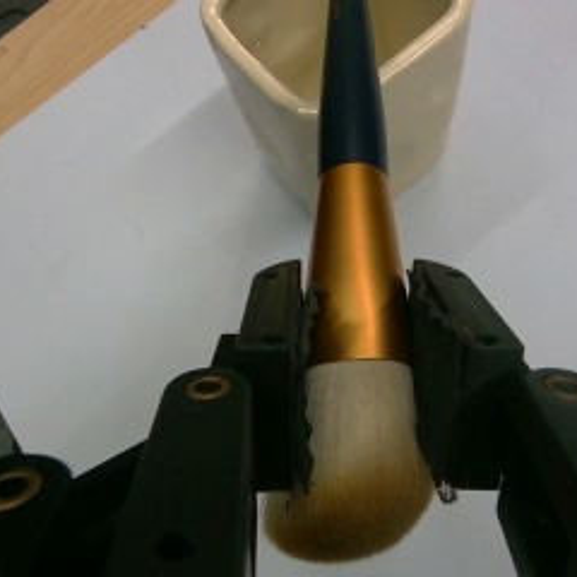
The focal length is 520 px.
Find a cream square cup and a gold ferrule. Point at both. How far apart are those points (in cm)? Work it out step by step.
Cream square cup: pixel (268, 32), depth ≈ 23.1 cm
Gold ferrule: pixel (354, 270), depth ≈ 9.9 cm
Difference in the image plane ≈ 11.4 cm
Depth difference = 23.1 - 9.9 = 13.2 cm
Total distance = √(difference in the image plane² + depth difference²) = √(11.4² + 13.2²) = 17.4 cm
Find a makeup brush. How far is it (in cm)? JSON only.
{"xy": [344, 520], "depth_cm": 8.1}
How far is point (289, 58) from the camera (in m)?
0.252
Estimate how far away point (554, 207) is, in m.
0.263
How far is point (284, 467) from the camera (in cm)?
8.0
